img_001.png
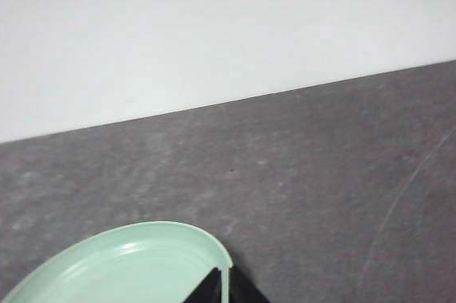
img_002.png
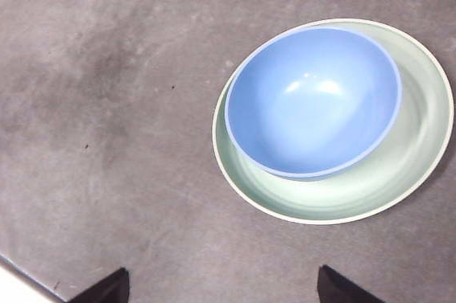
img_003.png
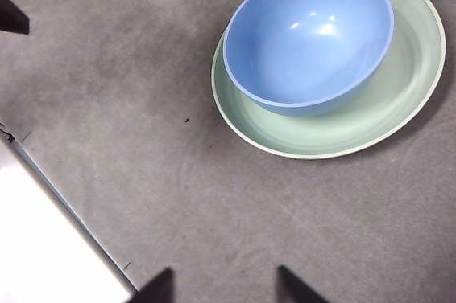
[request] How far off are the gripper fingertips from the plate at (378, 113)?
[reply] 9in
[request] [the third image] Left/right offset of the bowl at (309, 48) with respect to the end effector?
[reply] Right: 3in
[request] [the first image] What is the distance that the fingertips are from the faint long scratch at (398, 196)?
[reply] 11in
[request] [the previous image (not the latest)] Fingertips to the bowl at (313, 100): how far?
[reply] 11in
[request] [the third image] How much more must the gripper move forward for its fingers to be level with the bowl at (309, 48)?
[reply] 11in
